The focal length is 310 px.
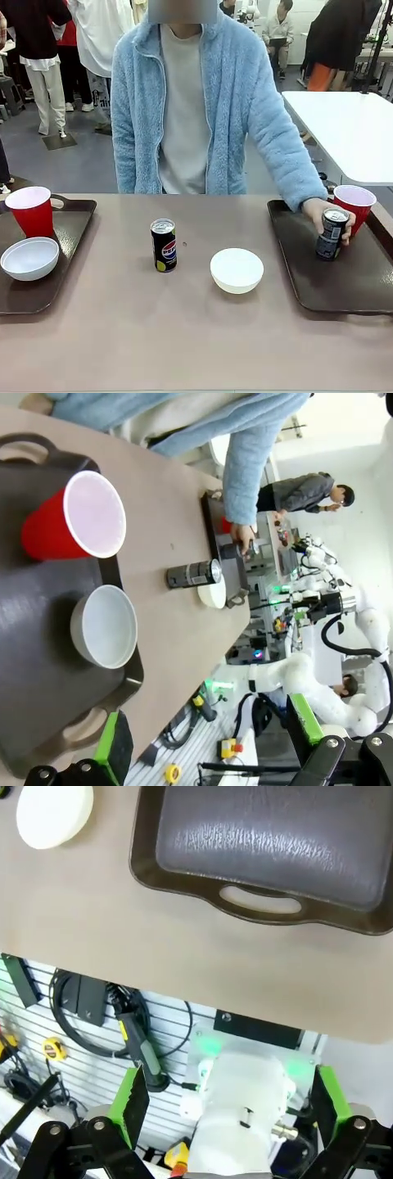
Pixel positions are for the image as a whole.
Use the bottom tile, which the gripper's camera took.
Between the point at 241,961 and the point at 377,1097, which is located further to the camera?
the point at 377,1097

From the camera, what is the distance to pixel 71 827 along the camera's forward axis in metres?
0.290

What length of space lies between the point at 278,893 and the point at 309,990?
0.114 m

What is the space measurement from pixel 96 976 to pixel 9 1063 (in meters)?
0.611

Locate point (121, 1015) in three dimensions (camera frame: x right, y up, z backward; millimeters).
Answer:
(-137, -59, -544)

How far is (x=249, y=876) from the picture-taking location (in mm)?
301

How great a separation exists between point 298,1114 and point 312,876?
470 mm

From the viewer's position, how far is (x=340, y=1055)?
4.380 ft

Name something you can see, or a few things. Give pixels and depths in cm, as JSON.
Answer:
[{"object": "loose bowl", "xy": [55, 811], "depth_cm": 28.7}]

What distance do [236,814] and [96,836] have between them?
6.83 inches

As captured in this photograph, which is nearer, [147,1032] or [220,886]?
[220,886]

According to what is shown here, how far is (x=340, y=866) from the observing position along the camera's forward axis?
269 mm

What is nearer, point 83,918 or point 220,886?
point 220,886

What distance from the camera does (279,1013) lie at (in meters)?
0.348

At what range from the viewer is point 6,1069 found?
792mm

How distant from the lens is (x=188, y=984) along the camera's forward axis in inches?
14.53

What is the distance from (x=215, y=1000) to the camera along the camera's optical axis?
366 mm

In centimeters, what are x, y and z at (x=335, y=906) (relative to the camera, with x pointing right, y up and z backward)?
(14.0, 7.8, -28.3)
